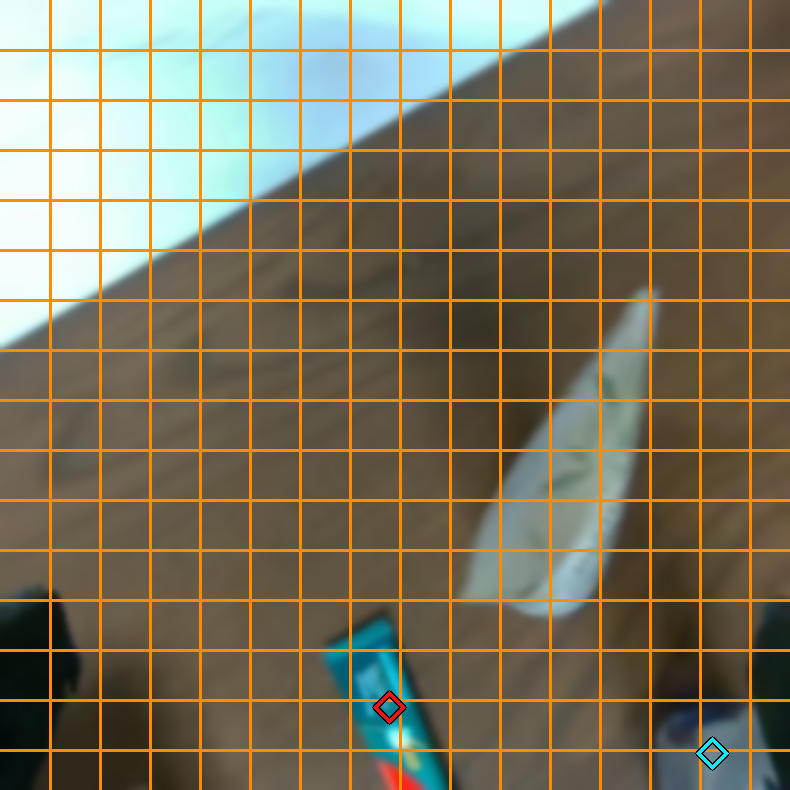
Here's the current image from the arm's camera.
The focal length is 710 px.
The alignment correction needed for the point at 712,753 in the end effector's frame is 94 mm right and 117 mm down.
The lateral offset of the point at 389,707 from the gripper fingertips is 5 mm left.
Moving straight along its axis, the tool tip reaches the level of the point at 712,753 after 78 mm.
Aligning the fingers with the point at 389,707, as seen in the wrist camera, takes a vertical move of 186 mm down.
